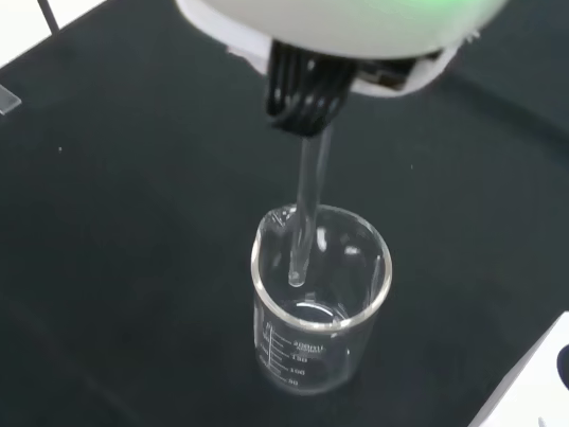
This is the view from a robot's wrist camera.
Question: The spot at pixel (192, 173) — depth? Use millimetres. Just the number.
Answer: 463

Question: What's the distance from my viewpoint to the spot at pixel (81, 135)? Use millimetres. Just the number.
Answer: 479

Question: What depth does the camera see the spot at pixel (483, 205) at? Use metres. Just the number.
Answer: 0.459

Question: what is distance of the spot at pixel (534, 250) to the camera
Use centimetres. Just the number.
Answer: 43.9

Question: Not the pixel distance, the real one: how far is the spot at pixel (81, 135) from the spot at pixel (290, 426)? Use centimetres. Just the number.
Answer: 26.1

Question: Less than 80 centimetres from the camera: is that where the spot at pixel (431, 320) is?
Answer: Yes

